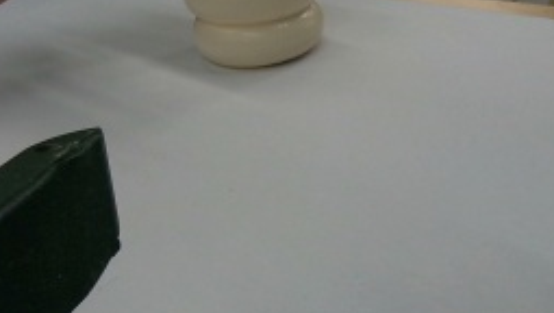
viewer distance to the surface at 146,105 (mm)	321
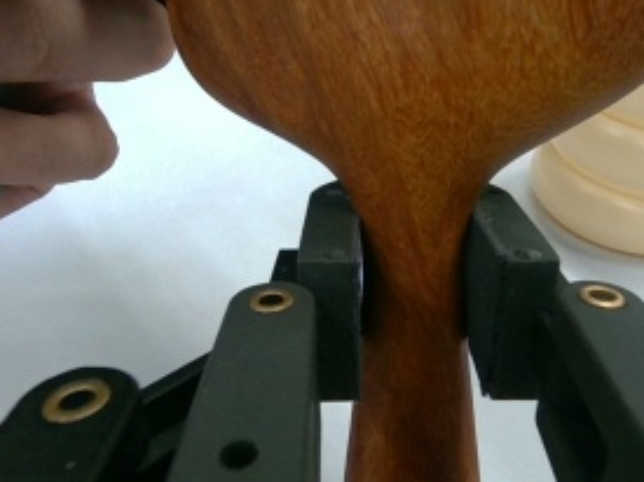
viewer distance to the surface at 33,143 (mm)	122
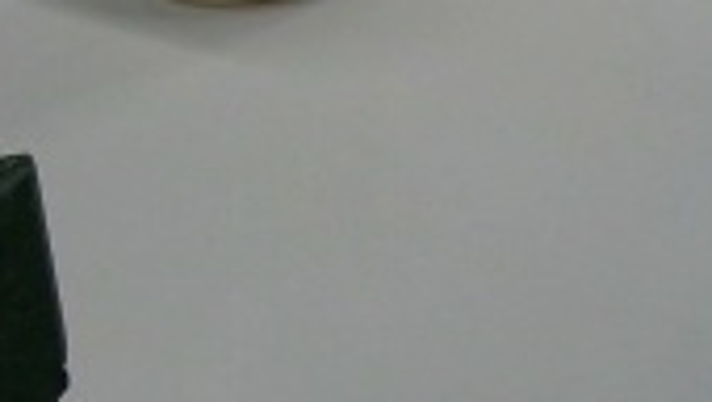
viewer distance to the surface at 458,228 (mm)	221
